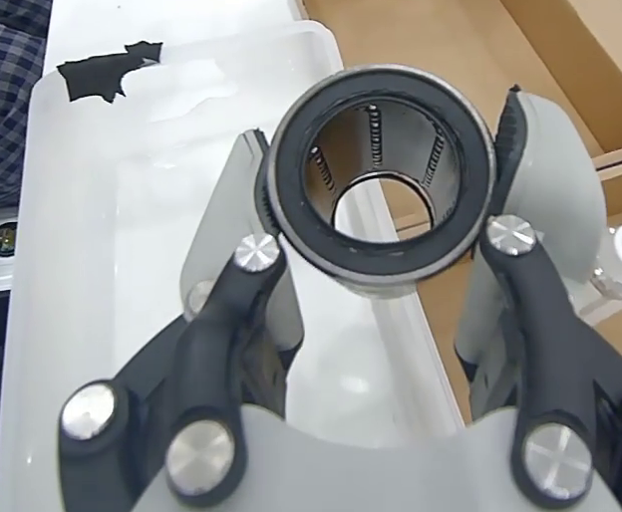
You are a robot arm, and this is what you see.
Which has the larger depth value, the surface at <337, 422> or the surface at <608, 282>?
surface at <337, 422>

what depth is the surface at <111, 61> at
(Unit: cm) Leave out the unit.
31.6

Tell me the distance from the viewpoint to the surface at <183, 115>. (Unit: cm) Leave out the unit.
36.9

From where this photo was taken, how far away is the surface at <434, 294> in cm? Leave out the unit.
32.4

